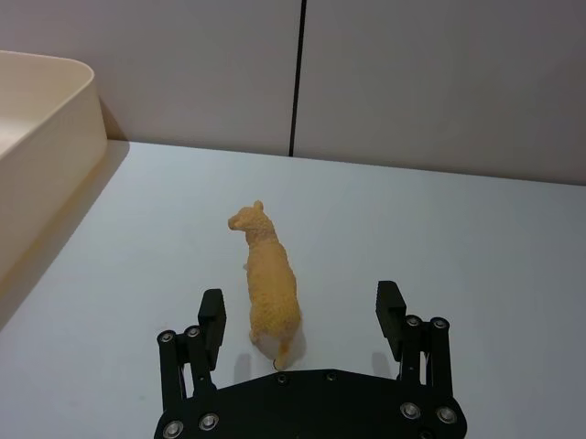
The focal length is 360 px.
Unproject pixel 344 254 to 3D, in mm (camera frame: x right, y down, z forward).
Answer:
(43, 29, 296)

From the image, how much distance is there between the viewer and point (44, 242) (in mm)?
275

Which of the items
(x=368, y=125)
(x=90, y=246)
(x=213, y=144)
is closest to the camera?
(x=90, y=246)

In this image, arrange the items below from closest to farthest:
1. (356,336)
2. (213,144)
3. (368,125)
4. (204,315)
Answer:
1. (204,315)
2. (356,336)
3. (368,125)
4. (213,144)

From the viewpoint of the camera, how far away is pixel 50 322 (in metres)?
0.232

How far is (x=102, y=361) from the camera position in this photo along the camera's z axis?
0.712 ft

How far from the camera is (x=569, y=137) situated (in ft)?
1.143

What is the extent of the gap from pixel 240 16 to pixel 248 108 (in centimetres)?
8.4

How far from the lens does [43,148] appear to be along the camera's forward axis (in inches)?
10.00

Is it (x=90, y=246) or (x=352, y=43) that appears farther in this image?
(x=352, y=43)

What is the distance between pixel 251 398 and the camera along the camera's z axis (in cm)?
10.8

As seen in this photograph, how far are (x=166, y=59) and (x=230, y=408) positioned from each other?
322mm

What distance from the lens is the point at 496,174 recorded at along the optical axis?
383 mm

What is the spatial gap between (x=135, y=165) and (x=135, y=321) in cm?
17.7

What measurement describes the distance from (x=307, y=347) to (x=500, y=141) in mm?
284

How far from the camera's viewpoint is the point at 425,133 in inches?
14.18

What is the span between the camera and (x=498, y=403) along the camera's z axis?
0.700 feet

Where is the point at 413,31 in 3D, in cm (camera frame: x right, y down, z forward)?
(10.1, -15.7, 29.7)

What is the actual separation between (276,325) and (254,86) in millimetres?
241

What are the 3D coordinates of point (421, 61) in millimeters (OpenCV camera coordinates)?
(113, -139, 313)

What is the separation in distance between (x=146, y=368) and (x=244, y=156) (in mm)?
230

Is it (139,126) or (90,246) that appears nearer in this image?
(90,246)

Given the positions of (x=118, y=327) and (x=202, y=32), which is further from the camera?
(x=202, y=32)
